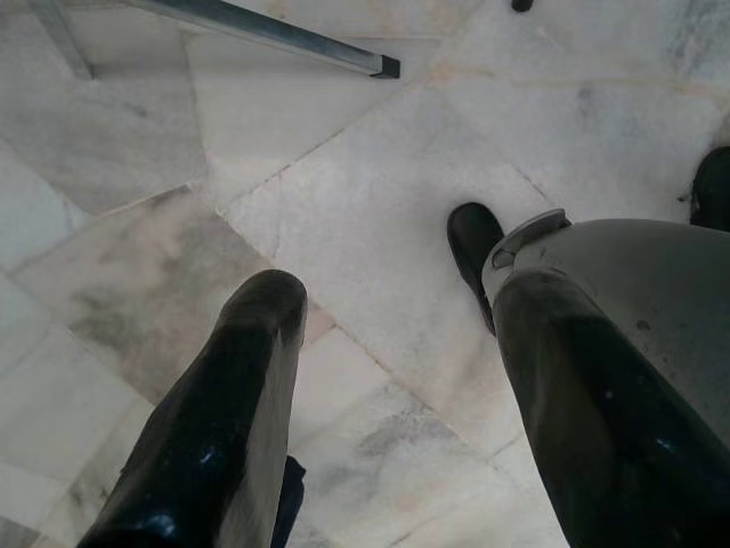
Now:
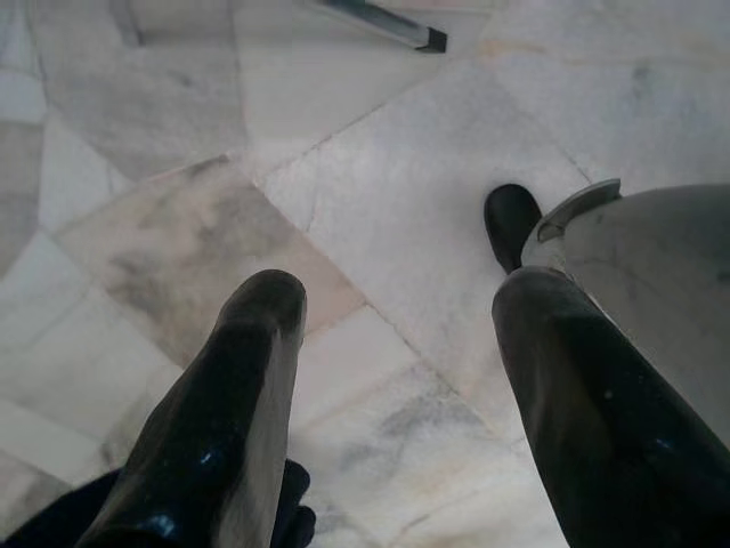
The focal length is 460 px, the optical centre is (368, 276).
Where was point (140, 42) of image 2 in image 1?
[92, 75]
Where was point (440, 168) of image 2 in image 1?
[401, 190]
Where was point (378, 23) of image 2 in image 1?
[331, 54]
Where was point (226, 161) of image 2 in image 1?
[188, 191]
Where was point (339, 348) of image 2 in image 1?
[311, 372]
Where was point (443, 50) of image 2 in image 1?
[397, 76]
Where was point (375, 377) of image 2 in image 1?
[349, 399]
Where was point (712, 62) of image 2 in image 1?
[649, 82]
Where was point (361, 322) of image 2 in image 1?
[331, 345]
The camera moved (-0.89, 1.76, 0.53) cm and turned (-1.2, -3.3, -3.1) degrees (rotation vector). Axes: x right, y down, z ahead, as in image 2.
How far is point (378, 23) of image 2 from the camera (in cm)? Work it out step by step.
Match in image 1: (331, 54)
Lens distortion: small
Without the rotation = (331, 54) rotated by (1.2, 3.3, 3.1) degrees = (370, 42)
Shift in y = 42 - 23 = 19 px
Pixels from centre = 42 - 276 = -234 px
Depth = (focal length * move down - pixels from centre * move ahead) / shift = (460 * 1.76 - (-234) * 0.53) / 19 = (809.6 - (-124.02)) / 19 = 933.62 / 19 = 49.1 cm
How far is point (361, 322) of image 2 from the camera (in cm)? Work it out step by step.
Match in image 1: (331, 345)
Lens distortion: small
Without the rotation = (331, 345) rotated by (1.2, 3.3, 3.1) degrees = (354, 334)
Shift in y = 334 - 322 = 12 px
Pixels from centre = 334 - 276 = 58 px
Depth = (focal length * move down - pixels from centre * move ahead) / shift = (460 * 1.76 - 58 * 0.53) / 12 = (809.6 - 30.74) / 12 = 778.86 / 12 = 64.9 cm
